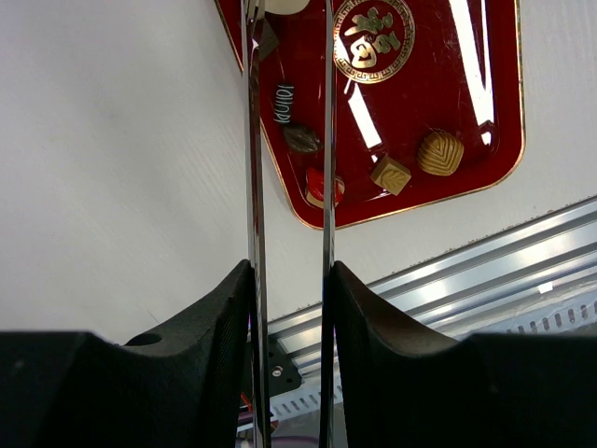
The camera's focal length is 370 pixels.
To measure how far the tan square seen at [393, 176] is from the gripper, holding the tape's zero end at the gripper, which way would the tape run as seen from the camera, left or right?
right
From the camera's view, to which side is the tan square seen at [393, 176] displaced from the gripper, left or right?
right
